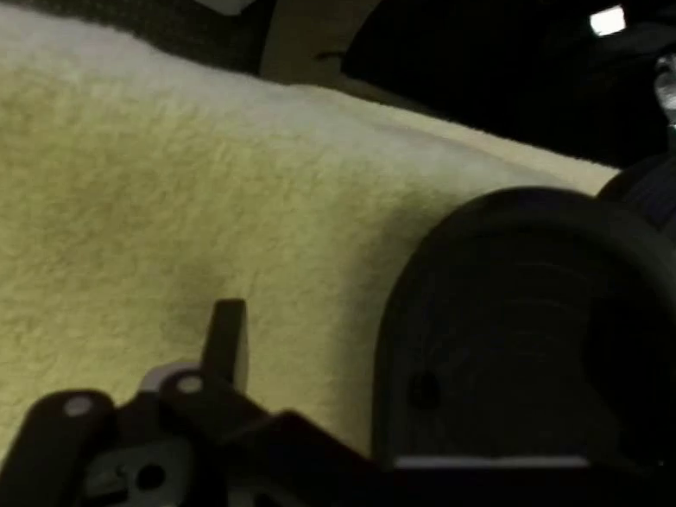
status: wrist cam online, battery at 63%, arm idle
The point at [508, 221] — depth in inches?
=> 6.6in
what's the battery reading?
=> The battery is at 63%.
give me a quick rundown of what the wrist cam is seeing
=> A yellow fuzzy fabric fills much of the view, with dark gripper parts poking in at the bottom left. A big black object with a rounded end is on the right. The area past the fabric's edge at the top is mostly dark and hard to make out.
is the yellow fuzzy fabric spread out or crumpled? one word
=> Spread
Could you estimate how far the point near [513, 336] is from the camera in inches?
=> 6.9in
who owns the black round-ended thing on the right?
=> I can't tell who owns it from a photo.
